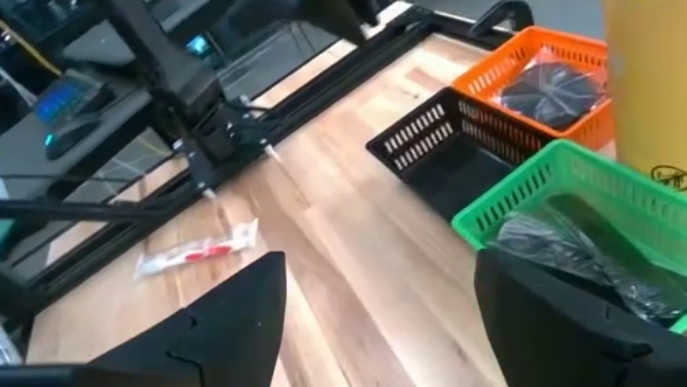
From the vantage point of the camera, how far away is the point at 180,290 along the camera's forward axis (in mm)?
523

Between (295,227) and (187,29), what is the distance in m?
0.65

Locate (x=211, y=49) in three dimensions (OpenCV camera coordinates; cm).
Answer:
(-107.7, -116.7, 358.7)

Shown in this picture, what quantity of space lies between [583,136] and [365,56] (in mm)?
417

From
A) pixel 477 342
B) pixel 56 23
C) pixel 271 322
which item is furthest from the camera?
pixel 56 23

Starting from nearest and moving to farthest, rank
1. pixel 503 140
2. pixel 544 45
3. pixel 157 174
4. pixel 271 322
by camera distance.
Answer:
pixel 271 322
pixel 503 140
pixel 544 45
pixel 157 174

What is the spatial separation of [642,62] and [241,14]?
0.24 meters

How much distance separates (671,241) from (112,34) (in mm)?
1256

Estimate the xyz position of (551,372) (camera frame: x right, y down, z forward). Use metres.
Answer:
(0.035, 0.030, 0.075)

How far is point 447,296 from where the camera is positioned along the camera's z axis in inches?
14.26

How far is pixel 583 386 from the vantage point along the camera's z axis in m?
0.07

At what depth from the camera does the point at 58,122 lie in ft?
3.25

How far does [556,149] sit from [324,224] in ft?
0.81

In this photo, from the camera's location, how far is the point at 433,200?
17.26 inches

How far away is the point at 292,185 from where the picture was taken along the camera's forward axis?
0.57 m

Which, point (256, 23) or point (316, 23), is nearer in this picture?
point (256, 23)

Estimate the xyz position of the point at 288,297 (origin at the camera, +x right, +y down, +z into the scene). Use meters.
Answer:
(-0.054, 0.102, 0.439)

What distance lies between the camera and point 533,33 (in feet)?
1.52

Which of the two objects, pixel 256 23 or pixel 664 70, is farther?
pixel 256 23

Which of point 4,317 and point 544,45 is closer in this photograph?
point 544,45

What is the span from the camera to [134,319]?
20.72 inches

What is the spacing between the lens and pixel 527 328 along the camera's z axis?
8.2cm

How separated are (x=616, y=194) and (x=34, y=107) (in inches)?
56.45
